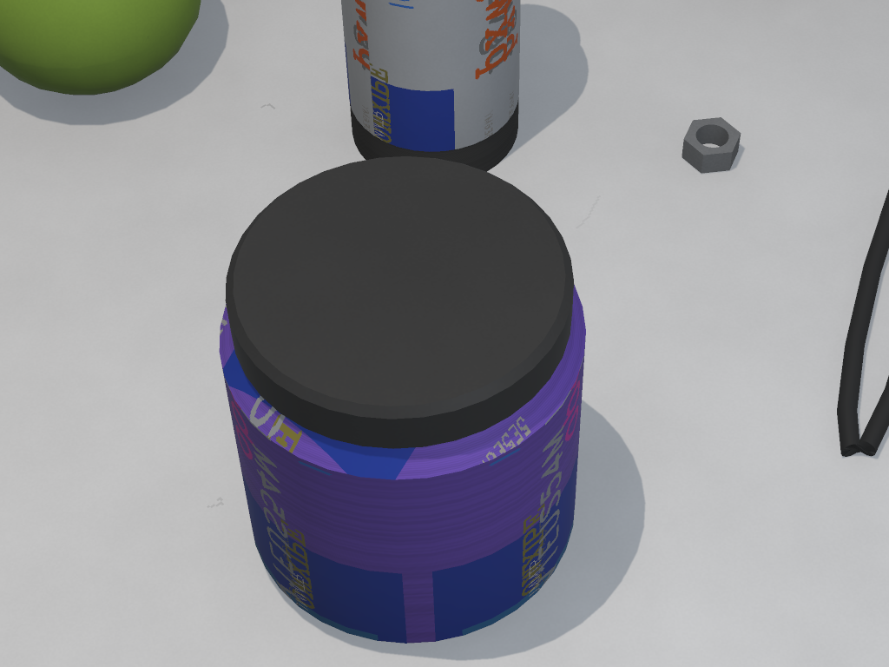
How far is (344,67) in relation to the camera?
608mm

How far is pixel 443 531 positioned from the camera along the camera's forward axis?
421 millimetres

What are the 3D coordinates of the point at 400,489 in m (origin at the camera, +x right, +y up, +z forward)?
(-0.010, -0.035, 0.406)

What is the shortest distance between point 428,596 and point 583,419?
0.299 ft

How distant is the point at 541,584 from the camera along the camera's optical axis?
1.535 feet

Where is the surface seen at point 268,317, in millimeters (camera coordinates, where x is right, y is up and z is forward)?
(-40, 4, 408)

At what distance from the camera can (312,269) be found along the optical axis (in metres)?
0.42

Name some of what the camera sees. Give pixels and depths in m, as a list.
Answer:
- nut [711,135]: 0.578 m

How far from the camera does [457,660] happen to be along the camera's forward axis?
462mm

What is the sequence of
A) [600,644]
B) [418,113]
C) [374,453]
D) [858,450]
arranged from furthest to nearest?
[418,113] > [858,450] > [600,644] > [374,453]

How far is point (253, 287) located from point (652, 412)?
0.481 ft

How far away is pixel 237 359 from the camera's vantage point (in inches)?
16.58

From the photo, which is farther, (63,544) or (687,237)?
(687,237)

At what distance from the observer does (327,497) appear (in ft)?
1.36

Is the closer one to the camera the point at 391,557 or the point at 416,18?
the point at 391,557

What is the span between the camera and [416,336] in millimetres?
403

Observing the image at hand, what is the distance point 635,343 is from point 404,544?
132mm

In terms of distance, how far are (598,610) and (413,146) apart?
0.17 metres
